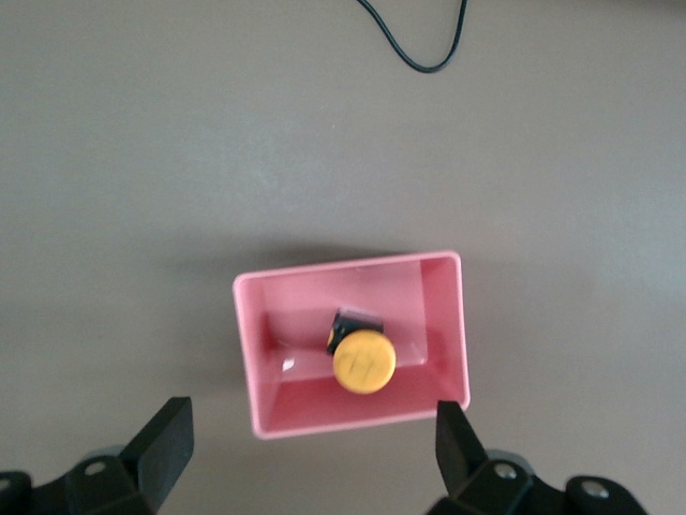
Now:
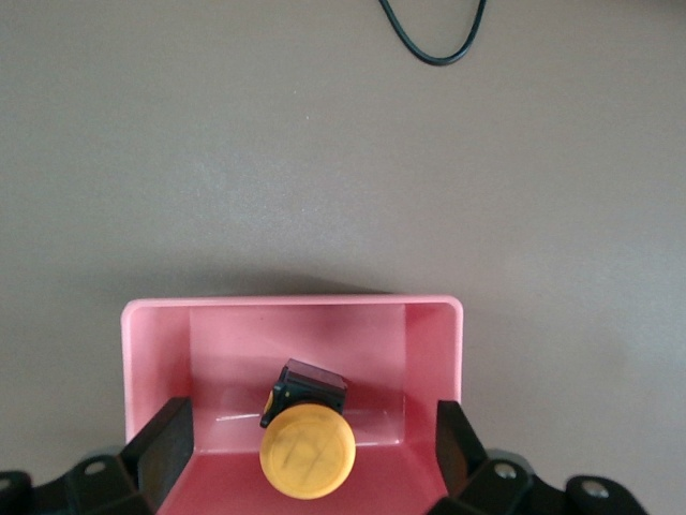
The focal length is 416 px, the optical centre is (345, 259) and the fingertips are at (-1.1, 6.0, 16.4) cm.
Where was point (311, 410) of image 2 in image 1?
[364, 334]
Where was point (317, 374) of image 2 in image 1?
[361, 317]
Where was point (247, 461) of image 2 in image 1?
[315, 382]
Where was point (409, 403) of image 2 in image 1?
[429, 333]
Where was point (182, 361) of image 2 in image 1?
[263, 316]
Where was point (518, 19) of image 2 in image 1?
[491, 26]
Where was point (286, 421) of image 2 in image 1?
[349, 343]
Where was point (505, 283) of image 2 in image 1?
[495, 237]
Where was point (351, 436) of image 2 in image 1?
[392, 349]
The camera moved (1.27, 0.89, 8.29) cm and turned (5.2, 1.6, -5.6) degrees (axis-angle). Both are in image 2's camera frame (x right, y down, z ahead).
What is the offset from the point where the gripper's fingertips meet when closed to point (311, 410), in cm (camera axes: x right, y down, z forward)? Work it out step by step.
Same point in image 1: (364, 334)
Lens distortion: small
With the camera's turn undone = (364, 334) rotated by (-5.2, -1.6, 5.6) degrees = (343, 375)
Shift in y = 375 - 410 = -35 px
Pixels from centre = 375 - 259 = 116 px
Depth = (focal length * move down - pixels from centre * move ahead) / shift = (416 * 0.89 - 116 * 8.29) / (-35) = (370.24 - 961.64) / (-35) = -591.4 / (-35) = 16.9 cm
Right of the camera = (x - centre x) * depth / focal length = (311 - 345) * 16.9 / 416 = -1.4 cm
Down from the camera = (y - centre y) * depth / focal length = (410 - 259) * 16.9 / 416 = 6.1 cm
Offset = (right, down, depth) - fingertips = (-1.4, 6.1, 16.9) - (-1.1, 6.0, 16.4) = (-0.3, 0.1, 0.5) cm
Would closing now pinch that exact spot? yes
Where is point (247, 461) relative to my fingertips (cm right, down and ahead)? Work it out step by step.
Same point in image 1: (315, 382)
Lens distortion: small
With the camera's turn undone = (315, 382) rotated by (-5.2, -1.6, 5.6) degrees = (288, 420)
Shift in x = 288 - 247 = 41 px
Pixels from centre = 288 - 345 = -57 px
Depth = (focal length * move right - pixels from centre * move ahead) / shift = (416 * 1.27 - (-57) * 8.29) / 41 = (528.32 - (-472.53)) / 41 = 1000.85 / 41 = 24.4 cm
Right of the camera ~ -5.8 cm
Down from the camera ~ 12.0 cm
Offset = (right, down, depth) - fingertips = (-5.8, 12.0, 24.4) - (-1.1, 6.0, 16.4) = (-4.7, 6.0, 8.0) cm
Would closing now pinch that exact spot? no
